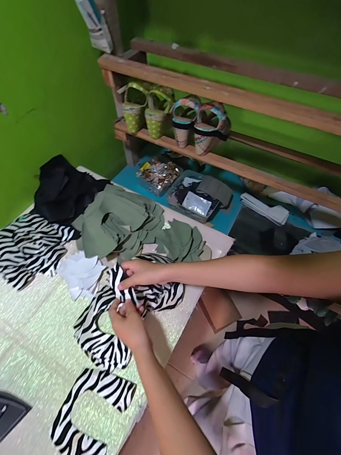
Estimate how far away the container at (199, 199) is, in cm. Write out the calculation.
Opposite edges: (173, 182), (227, 208)
Actual size ≈ 23.7 cm
Size in pixels = sqrt((227 - 173)^2 + (208 - 182)^2) = 60 px
Focal length ≈ 210 px
Distance = focal length * actual size / size in pixels = 210 * 23.7 / 60 = 83.0 cm
